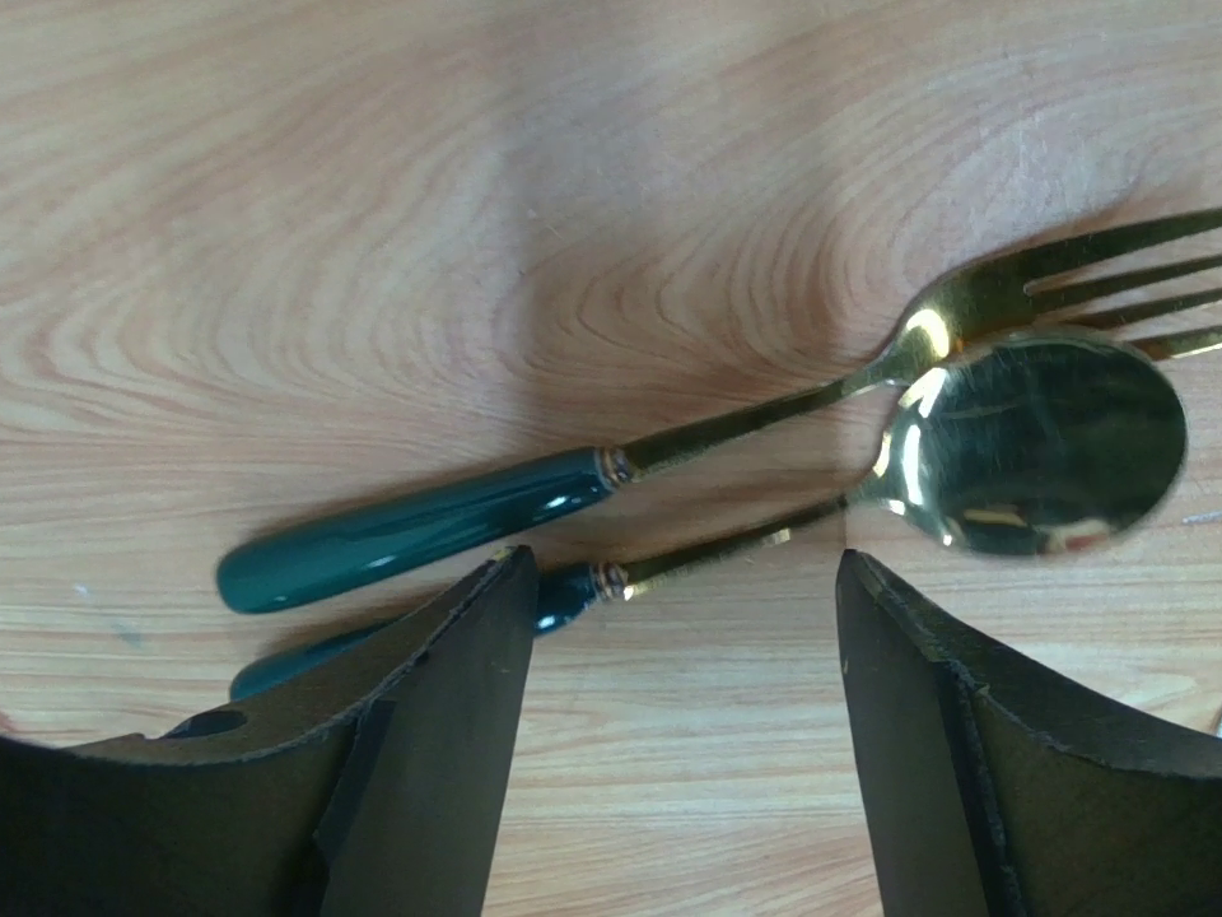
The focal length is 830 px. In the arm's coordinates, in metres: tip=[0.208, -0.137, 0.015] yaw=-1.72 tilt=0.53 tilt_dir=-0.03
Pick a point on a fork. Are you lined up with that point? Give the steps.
Fork: pixel (780, 410)
Spot straight below the gripper: (690, 549)
Error right in the image ≈ 0.016 m
Error up in the image ≈ 0.028 m
Image right, in the arm's axes = (cos(yaw), sin(yaw)) = (cos(-1.72), sin(-1.72)) = (-0.149, -0.989)
Image up, in the arm's axes = (-sin(yaw), cos(yaw)) = (0.989, -0.149)
Move = error right × image right + error up × image up = 0.016 × (-0.149, -0.989) + 0.028 × (0.989, -0.149) = (0.025, -0.020) m
Goal = tip + move = (0.208, -0.137) + (0.025, -0.020) = (0.233, -0.157) m
Length of the move = √(0.025² + (-0.020)²) = 0.032 m
Lined up (within 0.02 m)? 0.032 ≥ 0.02, so no
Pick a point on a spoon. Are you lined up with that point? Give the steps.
Spoon: pixel (1011, 450)
Spot straight below the gripper: (690, 549)
Error right in the image ≈ 0.050 m
Error up in the image ≈ 0.030 m
Image right, in the arm's axes = (cos(yaw), sin(yaw)) = (cos(-1.72), sin(-1.72)) = (-0.149, -0.989)
Image up, in the arm's axes = (-sin(yaw), cos(yaw)) = (0.989, -0.149)
Move = error right × image right + error up × image up = 0.050 × (-0.149, -0.989) + 0.030 × (0.989, -0.149) = (0.022, -0.054) m
Goal = tip + move = (0.208, -0.137) + (0.022, -0.054) = (0.230, -0.191) m
Length of the move = √(0.022² + (-0.054)²) = 0.058 m
Lined up (within 0.02 m)? 0.058 ≥ 0.02, so no
